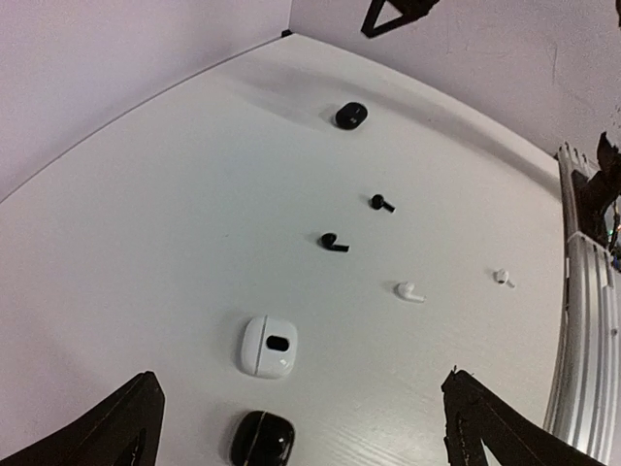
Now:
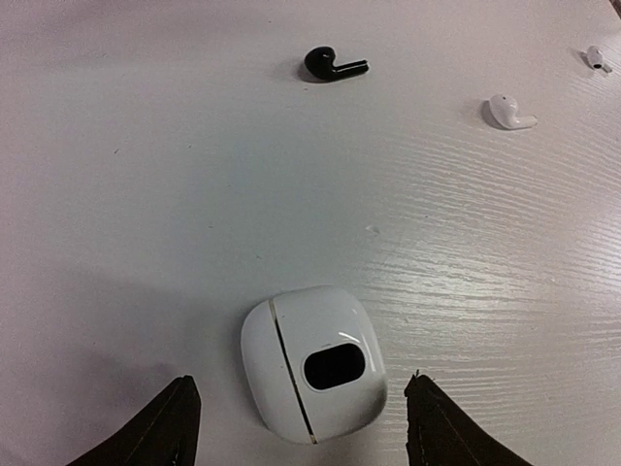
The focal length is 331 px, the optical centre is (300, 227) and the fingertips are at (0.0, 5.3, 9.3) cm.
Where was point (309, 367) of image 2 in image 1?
[268, 339]
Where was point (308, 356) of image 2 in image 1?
[270, 335]
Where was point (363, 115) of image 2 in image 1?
[334, 270]
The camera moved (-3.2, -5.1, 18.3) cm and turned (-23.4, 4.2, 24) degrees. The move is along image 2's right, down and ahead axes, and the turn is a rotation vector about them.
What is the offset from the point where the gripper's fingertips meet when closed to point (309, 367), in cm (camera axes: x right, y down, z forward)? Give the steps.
Same point in image 1: (268, 339)
Lens distortion: small
Without the rotation = (268, 339) rotated by (23.4, -4.2, -24) degrees = (265, 212)
Shift in y = 212 - 367 = -155 px
Pixels from centre = 212 - 227 = -15 px
Depth = (focal length * move down - pixels from centre * move ahead) / shift = (331 * (-5.1) - (-15) * 18.3) / (-155) = (-1688.1 - (-274.5)) / (-155) = -1413.6 / (-155) = 9.1 cm
Right of the camera ~ 0.2 cm
Down from the camera ~ 4.1 cm
Offset = (right, down, depth) - fingertips = (0.2, 4.1, 9.1) - (0.0, 5.3, 9.3) = (0.2, -1.2, -0.2) cm
Is that point where the fingertips would close? maybe
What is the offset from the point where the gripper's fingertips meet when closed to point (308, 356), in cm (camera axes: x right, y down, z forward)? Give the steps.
Same point in image 1: (270, 335)
Lens distortion: small
Without the rotation = (270, 335) rotated by (23.4, -4.2, -24) degrees = (265, 208)
Shift in y = 208 - 356 = -148 px
Pixels from centre = 208 - 227 = -19 px
Depth = (focal length * move down - pixels from centre * move ahead) / shift = (331 * (-5.1) - (-19) * 18.3) / (-148) = (-1688.1 - (-347.7)) / (-148) = -1340.4 / (-148) = 9.1 cm
Right of the camera ~ 0.2 cm
Down from the camera ~ 3.7 cm
Offset = (right, down, depth) - fingertips = (0.2, 3.7, 9.1) - (0.0, 5.3, 9.3) = (0.2, -1.6, -0.2) cm
Is that point where the fingertips would close? maybe
